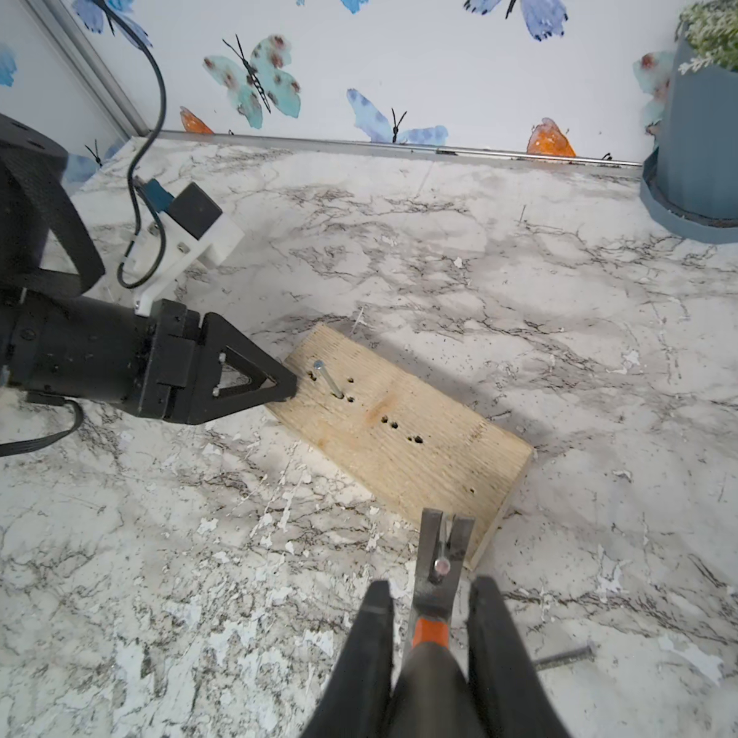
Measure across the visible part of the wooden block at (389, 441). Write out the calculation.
Real span ≈ 17.1 cm
Edges: (298, 388), (504, 508)
Apparent span = √((504 - 298)² + (508 - 388)²) = 238 px
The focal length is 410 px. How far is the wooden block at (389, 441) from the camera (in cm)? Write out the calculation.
Distance from the camera = focal length × real span / apparent span = 410 × 17.1 / 238 = 29.5 cm
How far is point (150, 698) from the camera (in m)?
0.268
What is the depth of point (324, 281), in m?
0.426
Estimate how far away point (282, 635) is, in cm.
27.4
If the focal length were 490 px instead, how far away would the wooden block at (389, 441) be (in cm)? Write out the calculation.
Distance from the camera = focal length × real span / apparent span = 490 × 17.1 / 238 = 35.2 cm
